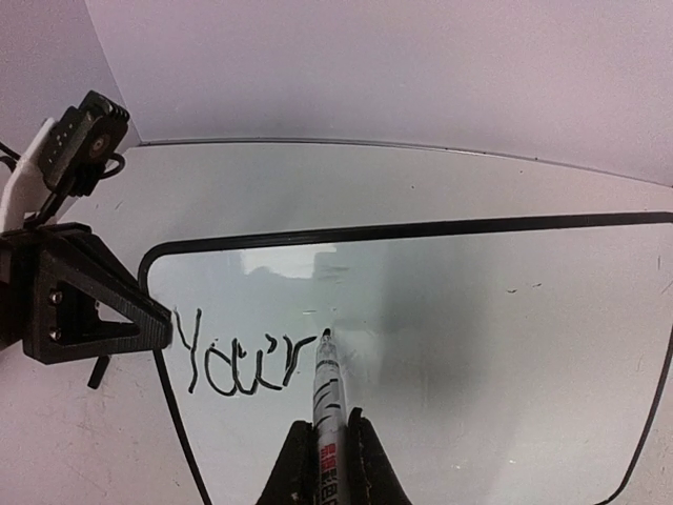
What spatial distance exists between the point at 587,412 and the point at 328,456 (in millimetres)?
166

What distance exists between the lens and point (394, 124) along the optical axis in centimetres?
58.0

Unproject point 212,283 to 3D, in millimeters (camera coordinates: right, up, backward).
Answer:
(-52, -13, -156)

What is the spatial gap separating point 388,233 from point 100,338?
0.149 metres

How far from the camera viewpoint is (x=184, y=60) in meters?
0.597

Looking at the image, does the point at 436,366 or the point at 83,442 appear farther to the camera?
the point at 83,442

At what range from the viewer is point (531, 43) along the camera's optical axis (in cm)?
39.7

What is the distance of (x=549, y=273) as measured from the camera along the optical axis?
139mm

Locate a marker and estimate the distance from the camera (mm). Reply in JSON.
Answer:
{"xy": [324, 390], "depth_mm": 106}

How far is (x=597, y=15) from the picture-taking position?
0.321 m

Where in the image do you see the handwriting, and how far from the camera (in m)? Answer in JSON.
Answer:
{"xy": [237, 362], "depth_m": 0.165}

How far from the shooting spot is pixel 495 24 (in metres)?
0.398

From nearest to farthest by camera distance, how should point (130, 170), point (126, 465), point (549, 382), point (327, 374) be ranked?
point (327, 374)
point (549, 382)
point (126, 465)
point (130, 170)

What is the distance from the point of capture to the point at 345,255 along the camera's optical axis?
14.6cm

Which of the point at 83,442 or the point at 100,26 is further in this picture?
the point at 100,26

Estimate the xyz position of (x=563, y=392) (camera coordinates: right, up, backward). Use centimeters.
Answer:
(12.0, -7.1, -15.0)

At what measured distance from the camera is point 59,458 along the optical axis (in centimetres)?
26.5

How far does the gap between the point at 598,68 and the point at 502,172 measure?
0.228 metres

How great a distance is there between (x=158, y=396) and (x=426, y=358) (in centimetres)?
28.1
